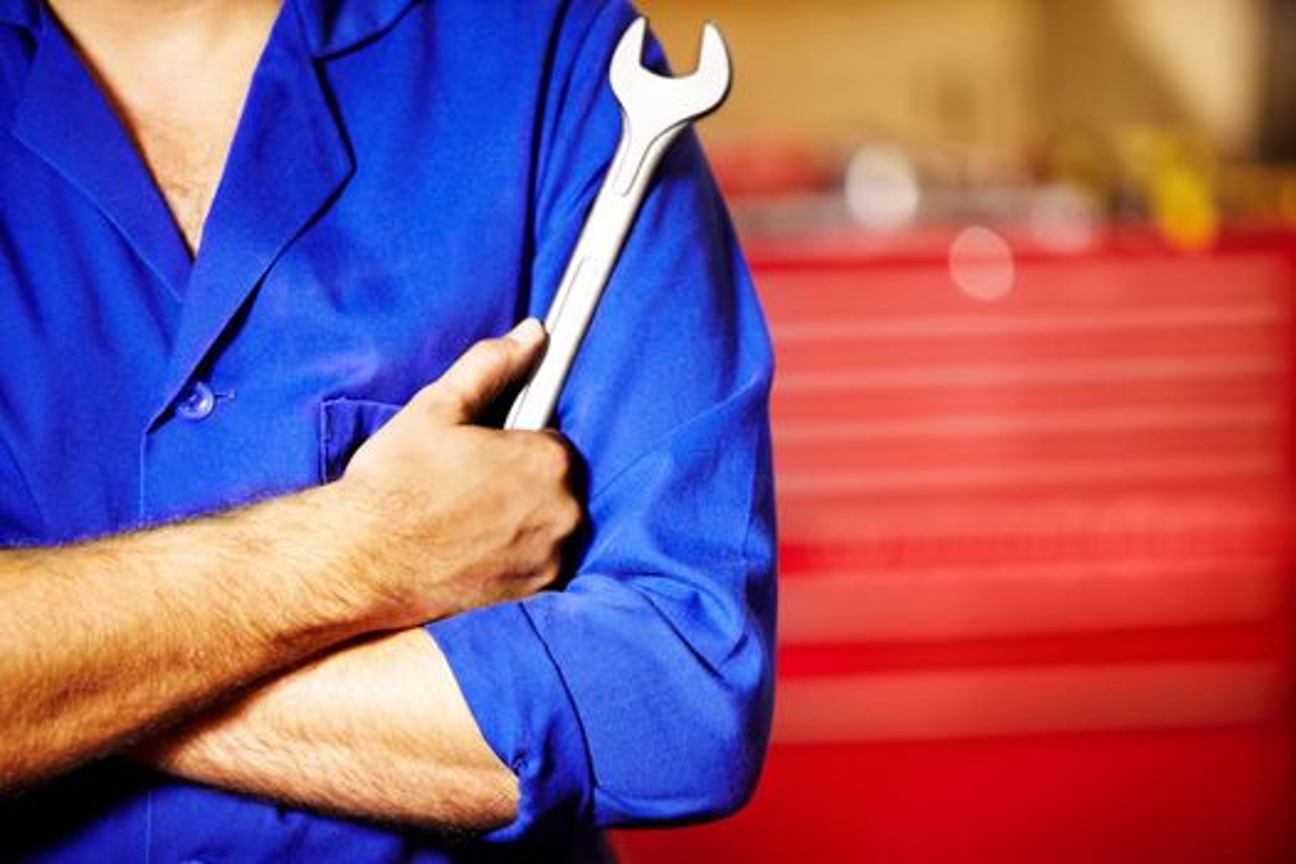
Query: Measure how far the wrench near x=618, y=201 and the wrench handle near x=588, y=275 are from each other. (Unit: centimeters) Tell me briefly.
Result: Straight line: 3.3 centimeters.
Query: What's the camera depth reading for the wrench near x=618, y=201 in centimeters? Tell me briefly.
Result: I'd estimate 119.9 centimeters.
